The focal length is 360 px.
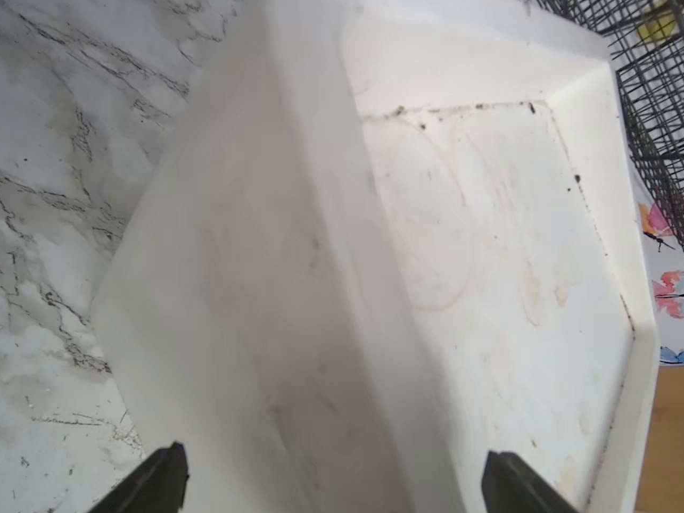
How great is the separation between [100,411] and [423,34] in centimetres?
28.4

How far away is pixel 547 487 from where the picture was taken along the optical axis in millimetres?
78

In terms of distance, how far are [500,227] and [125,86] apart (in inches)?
12.94

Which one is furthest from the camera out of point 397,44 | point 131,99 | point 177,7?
point 177,7

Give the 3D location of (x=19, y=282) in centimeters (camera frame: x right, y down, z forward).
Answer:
(-21.5, 1.7, 23.2)

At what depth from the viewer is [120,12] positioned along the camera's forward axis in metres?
0.33

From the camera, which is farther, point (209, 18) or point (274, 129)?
point (209, 18)

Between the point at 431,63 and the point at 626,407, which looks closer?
the point at 431,63

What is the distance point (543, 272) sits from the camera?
16.5cm

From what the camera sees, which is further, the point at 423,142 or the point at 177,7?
the point at 177,7

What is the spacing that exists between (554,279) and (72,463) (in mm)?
303

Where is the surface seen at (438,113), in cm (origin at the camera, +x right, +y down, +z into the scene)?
(3.7, -5.1, 13.8)

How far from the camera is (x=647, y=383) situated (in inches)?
7.70

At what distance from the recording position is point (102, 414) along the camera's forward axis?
24.1cm

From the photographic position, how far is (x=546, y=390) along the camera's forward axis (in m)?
0.15

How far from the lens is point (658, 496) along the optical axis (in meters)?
0.35

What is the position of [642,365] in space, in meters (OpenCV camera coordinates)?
(0.170, 0.058, 0.206)

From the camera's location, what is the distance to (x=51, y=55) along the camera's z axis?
0.925 feet

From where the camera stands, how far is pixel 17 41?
26.9 cm

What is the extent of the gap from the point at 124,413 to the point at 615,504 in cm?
28.6

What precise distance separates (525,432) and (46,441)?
27.6cm

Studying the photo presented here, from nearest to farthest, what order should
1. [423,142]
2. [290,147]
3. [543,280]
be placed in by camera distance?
1. [290,147]
2. [423,142]
3. [543,280]

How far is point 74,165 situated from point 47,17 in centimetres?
12.1
